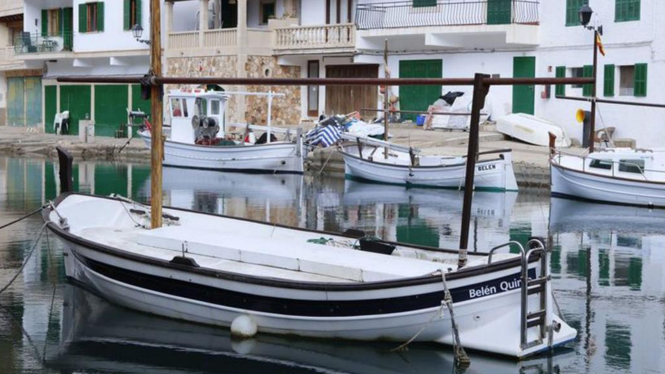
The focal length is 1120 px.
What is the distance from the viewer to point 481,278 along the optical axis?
1050 centimetres

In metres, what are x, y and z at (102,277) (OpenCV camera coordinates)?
(-2.65, 1.05, 12.94)

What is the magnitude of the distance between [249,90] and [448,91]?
8637 mm

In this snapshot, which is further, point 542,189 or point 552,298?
point 542,189

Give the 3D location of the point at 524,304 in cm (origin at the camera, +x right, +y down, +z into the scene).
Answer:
(180, 110, 1051)

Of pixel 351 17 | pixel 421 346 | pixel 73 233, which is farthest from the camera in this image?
pixel 351 17

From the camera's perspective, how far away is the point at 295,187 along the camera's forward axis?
29.8 metres

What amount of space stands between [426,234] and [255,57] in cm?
2264

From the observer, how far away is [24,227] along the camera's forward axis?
815 inches

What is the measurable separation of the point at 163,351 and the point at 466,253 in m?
3.26

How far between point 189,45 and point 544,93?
51.4 ft

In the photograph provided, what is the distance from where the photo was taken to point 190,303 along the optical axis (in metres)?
12.0

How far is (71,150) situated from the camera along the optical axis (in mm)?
41595

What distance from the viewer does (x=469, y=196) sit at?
11035mm

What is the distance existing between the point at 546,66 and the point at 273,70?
37.4 feet

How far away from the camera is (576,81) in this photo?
1083 centimetres

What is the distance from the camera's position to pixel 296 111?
42.6 metres

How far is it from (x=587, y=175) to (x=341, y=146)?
368 inches

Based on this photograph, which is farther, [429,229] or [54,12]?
[54,12]

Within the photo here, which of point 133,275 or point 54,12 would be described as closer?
point 133,275

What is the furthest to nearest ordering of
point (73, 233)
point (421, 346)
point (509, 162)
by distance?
point (509, 162) > point (73, 233) > point (421, 346)

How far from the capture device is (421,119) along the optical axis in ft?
124

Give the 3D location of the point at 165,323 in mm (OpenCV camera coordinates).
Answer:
(-1850, 1509, 12414)
